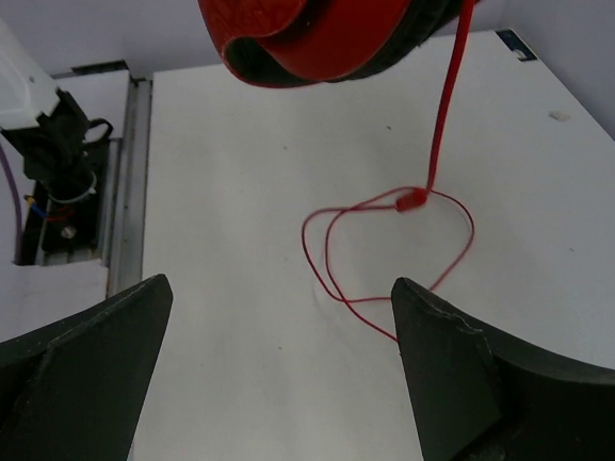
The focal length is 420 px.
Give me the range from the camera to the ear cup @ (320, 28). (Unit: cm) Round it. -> 13 cm
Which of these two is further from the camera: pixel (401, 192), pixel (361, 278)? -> pixel (401, 192)
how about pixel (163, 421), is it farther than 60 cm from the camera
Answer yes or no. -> no
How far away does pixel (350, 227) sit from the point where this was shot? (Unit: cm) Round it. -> 55 cm
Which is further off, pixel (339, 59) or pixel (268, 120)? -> pixel (268, 120)
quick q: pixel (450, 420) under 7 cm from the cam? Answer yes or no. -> no
